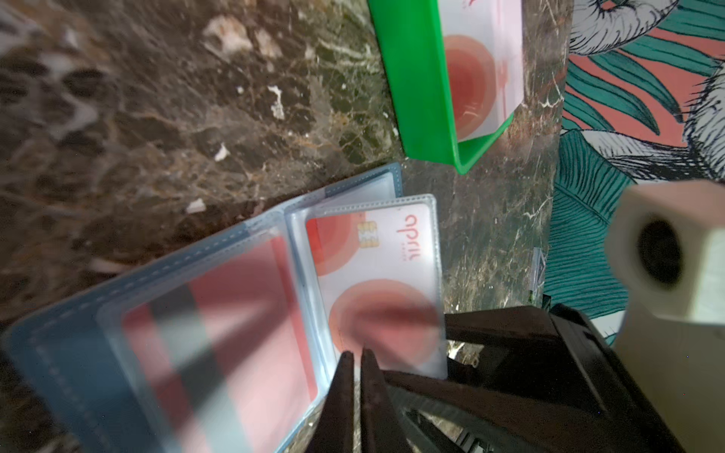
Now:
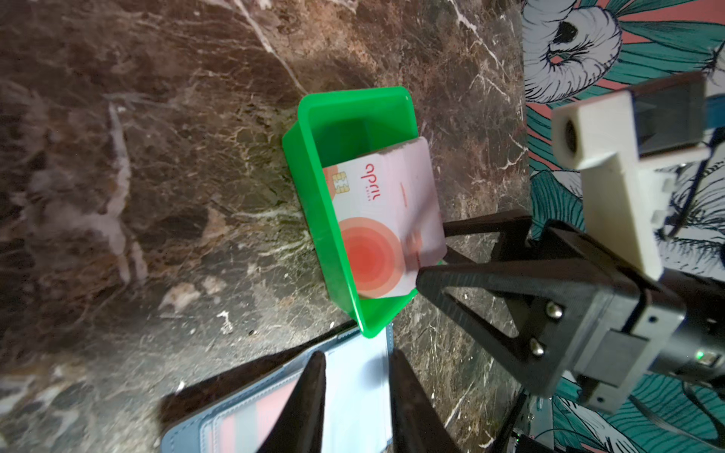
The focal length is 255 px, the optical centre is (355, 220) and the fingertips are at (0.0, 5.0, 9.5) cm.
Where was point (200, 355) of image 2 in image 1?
[247, 126]
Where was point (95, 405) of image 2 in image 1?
[119, 116]
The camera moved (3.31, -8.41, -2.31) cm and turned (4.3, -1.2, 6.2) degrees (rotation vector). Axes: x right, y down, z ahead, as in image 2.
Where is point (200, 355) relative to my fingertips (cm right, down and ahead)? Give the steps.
Match in image 1: (247, 126)
Lens distortion: small
Without the rotation = (247, 126) rotated by (-4.3, 1.2, -6.2) degrees = (247, 159)
Parallax in y = 159 − 355 = -196 px
Pixels from centre = 159 − 220 = -61 px
Depth = (focal length × move down − pixels from centre × move ahead) / parallax = (255 × (-8.41) − (-61) × (-2.31)) / (-196) = (-2144.55 − 140.91) / (-196) = -2285.46 / (-196) = 11.7 cm
Right of the camera ≈ -7.2 cm
Down from the camera ≈ 5.9 cm
From the fingertips = (right, down, depth) − fingertips = (-7.2, 5.9, 11.7) − (0.0, 5.0, 9.5) = (-7.2, 0.9, 2.2) cm
Is that point where the fingertips would close? no
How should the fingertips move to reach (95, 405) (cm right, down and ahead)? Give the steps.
Match in image 1: (119, 116)
Lens distortion: small
Without the rotation = (119, 116) rotated by (-4.3, 1.2, -6.2) degrees = (126, 164)
Parallax in y = 164 − 405 = -241 px
Pixels from centre = 164 − 220 = -56 px
Depth = (focal length × move down − pixels from centre × move ahead) / parallax = (255 × (-8.41) − (-56) × (-2.31)) / (-241) = (-2144.55 − 129.36) / (-241) = -2273.91 / (-241) = 9.4 cm
Right of the camera ≈ -9.7 cm
Down from the camera ≈ 6.5 cm
From the fingertips = (right, down, depth) − fingertips = (-9.7, 6.5, 9.4) − (0.0, 5.0, 9.5) = (-9.7, 1.5, -0.1) cm
Is that point where the fingertips would close? no
